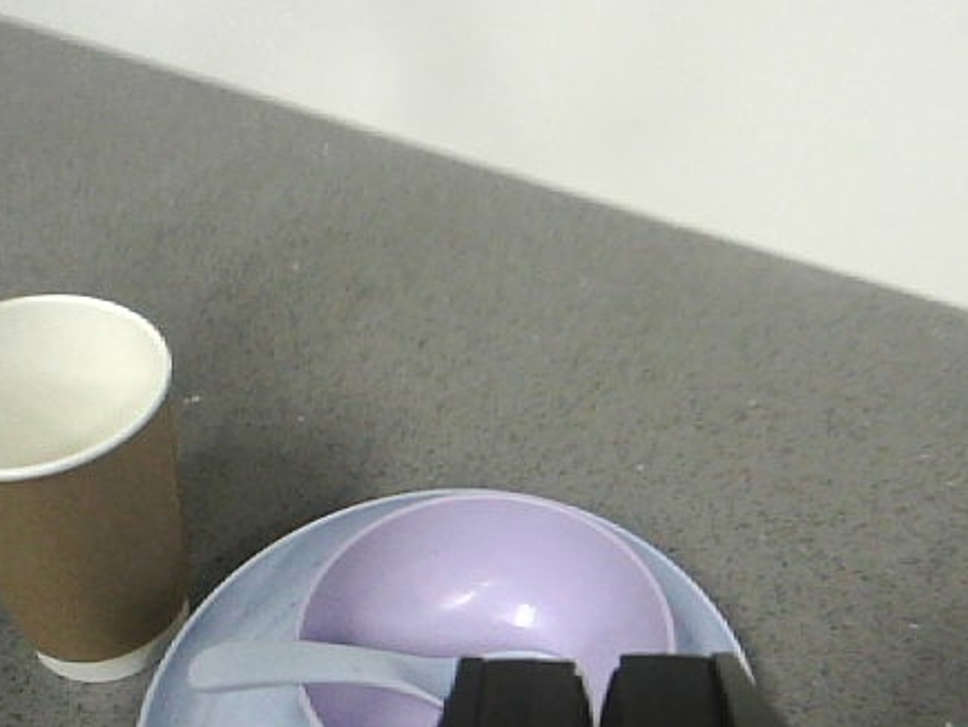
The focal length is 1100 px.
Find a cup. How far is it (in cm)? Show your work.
Pixel: (27, 406)
Edge pixels: (19, 299), (47, 666)
Size in pixels = √((47 − 19)² + (666 − 299)²) = 368 px
True size ≈ 13.9 cm
Depth = focal length × true size / size in pixels = 1100 × 13.9 / 368 = 41.5 cm
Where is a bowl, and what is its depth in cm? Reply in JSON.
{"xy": [494, 574], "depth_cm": 44.6}
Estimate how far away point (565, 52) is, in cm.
66.0
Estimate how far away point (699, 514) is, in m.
0.522
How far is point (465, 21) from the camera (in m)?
0.671
